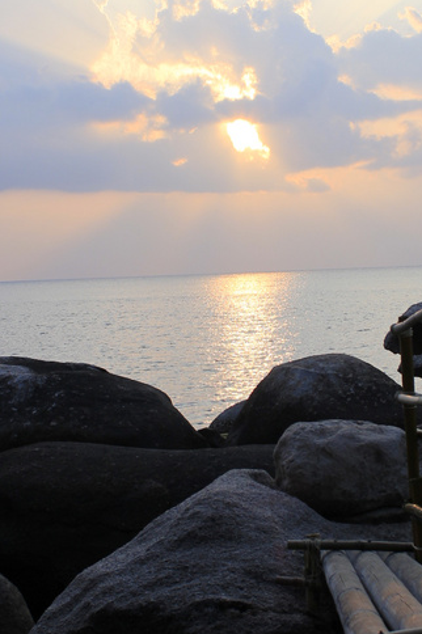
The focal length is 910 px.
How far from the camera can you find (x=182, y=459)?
7659 mm

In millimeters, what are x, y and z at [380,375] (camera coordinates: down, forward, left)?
(631, 9678, -1824)

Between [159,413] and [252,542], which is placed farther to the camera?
[159,413]

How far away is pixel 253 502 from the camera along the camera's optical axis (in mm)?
3950

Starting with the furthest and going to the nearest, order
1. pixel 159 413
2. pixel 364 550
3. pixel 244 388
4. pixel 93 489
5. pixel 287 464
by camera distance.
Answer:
pixel 244 388, pixel 159 413, pixel 93 489, pixel 287 464, pixel 364 550

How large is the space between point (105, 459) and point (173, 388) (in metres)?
17.6

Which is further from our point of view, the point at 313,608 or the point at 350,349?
the point at 350,349

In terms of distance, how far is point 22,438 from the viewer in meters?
9.39

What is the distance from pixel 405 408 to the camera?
3608 mm

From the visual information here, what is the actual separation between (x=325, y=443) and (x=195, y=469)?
10.4ft

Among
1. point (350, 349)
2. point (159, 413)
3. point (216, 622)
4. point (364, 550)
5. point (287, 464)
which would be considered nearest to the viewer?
point (216, 622)

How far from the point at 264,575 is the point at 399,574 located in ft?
1.63

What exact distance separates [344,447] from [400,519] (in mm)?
435

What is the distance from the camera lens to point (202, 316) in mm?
68582

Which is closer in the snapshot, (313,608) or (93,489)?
(313,608)

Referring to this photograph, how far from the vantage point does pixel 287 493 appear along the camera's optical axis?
4.44 metres

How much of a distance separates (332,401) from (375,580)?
6.22 metres

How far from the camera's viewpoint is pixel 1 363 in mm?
10400

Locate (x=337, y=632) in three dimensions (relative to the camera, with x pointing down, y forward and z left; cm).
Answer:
(107, 307, -43)

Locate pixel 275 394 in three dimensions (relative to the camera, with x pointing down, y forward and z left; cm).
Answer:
(84, 968, -70)

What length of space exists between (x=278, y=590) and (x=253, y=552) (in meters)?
0.25

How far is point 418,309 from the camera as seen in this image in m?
3.99

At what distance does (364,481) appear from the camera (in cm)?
437
